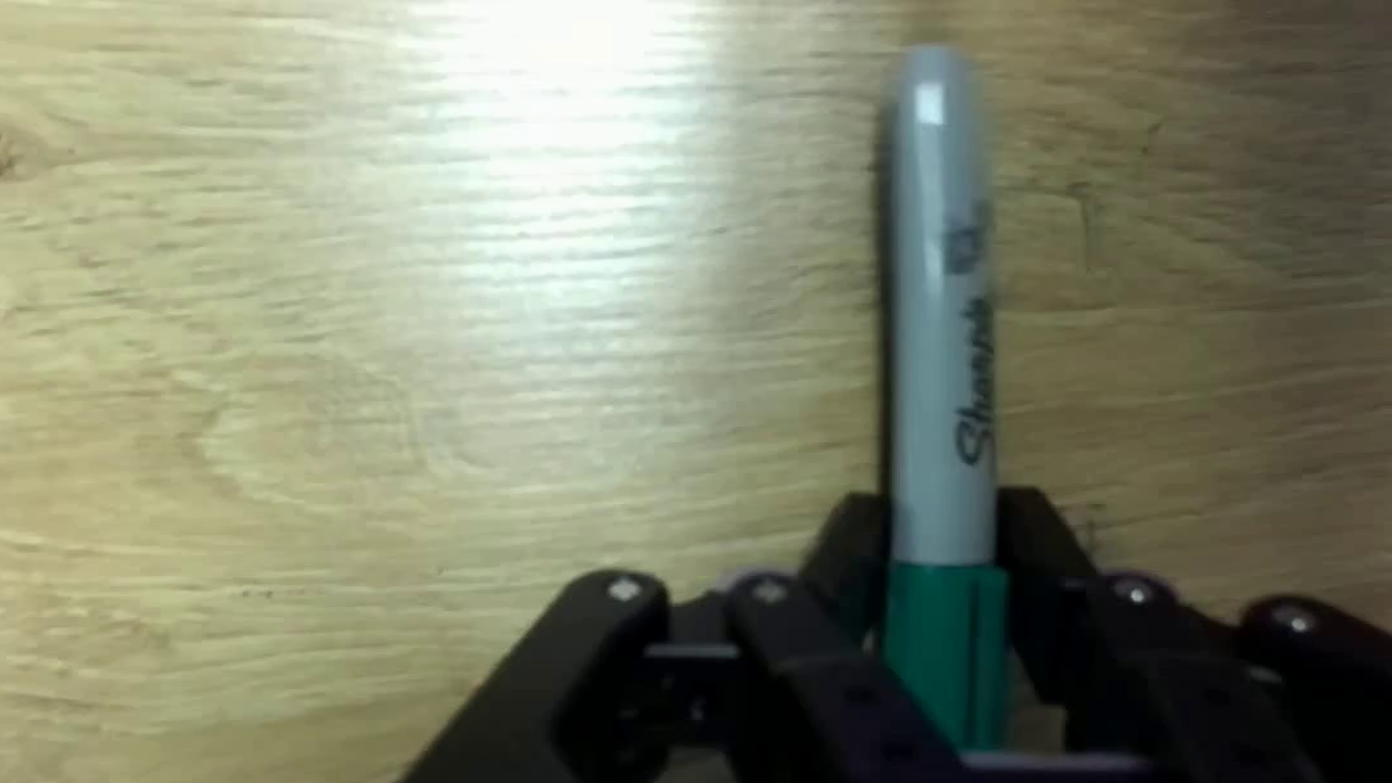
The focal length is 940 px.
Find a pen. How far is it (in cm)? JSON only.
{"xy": [941, 334], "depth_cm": 15.5}
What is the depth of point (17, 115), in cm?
15.5
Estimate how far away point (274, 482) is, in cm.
16.2
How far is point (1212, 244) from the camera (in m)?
0.19
